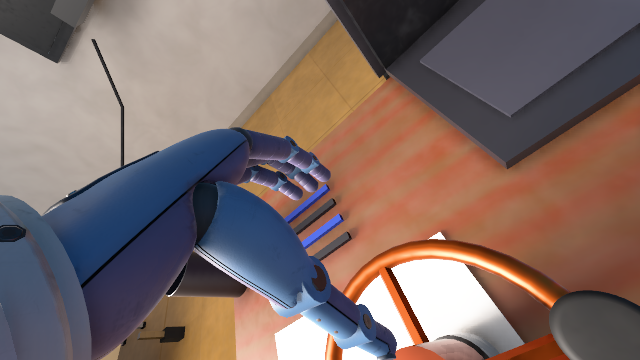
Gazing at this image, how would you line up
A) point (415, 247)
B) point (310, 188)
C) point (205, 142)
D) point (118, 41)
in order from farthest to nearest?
point (118, 41) > point (310, 188) > point (415, 247) > point (205, 142)

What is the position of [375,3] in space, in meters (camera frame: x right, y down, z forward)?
(0.084, -0.266, 0.356)

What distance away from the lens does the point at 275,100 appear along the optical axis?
249.9 cm

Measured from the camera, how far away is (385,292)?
0.972 feet

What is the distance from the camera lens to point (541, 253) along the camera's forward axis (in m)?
0.223

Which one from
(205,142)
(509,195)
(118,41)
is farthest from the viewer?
(118,41)

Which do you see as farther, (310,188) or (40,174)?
(40,174)

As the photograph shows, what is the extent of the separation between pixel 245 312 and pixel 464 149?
1.506ft

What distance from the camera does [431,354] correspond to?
134mm

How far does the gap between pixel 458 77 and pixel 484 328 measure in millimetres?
304

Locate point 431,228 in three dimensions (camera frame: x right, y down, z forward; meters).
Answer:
(0.139, 0.060, 0.295)

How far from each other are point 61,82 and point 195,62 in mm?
1106

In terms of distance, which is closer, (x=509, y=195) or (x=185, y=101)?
(x=509, y=195)

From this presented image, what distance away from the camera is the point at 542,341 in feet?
0.441

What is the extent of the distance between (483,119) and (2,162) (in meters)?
3.907

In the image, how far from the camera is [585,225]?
212 mm

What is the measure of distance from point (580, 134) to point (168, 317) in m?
2.789

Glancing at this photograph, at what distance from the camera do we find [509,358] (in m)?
0.138

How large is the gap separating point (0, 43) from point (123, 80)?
727 mm

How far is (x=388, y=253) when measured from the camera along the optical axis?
207 mm

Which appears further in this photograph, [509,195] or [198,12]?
[198,12]

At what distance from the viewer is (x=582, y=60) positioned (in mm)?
244

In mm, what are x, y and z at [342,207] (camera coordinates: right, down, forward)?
(38, 46, 398)
